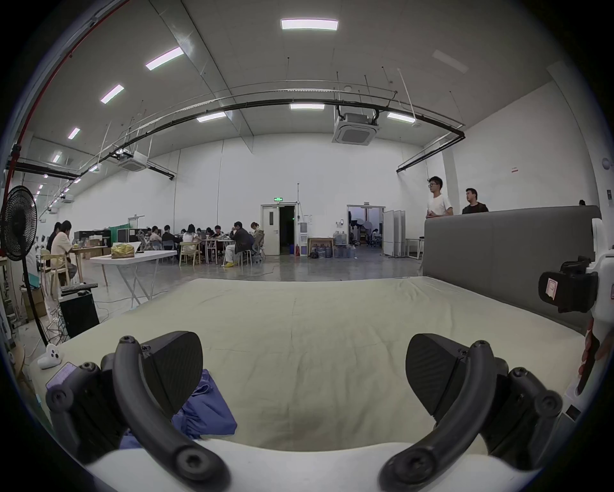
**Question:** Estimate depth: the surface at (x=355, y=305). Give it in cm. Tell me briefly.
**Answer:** Close to 86 centimetres.

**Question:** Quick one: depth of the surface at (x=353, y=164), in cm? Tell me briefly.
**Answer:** It's 728 centimetres away.

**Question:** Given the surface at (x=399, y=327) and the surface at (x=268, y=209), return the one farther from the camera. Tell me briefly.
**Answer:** It's the surface at (x=268, y=209).

